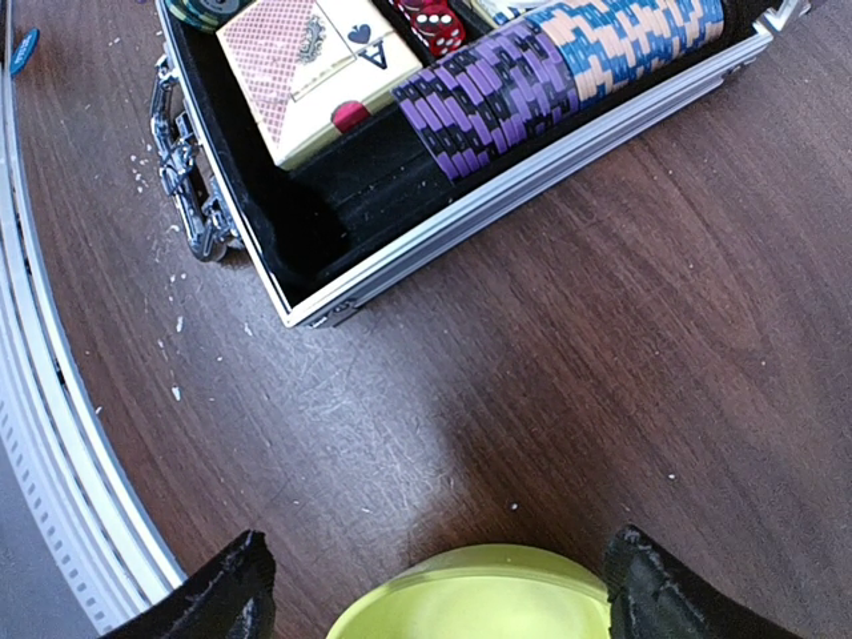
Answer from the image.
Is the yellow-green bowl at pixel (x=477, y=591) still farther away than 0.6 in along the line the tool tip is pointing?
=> yes
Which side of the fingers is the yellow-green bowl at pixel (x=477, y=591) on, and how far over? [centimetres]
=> Roughly 1.6 cm right.
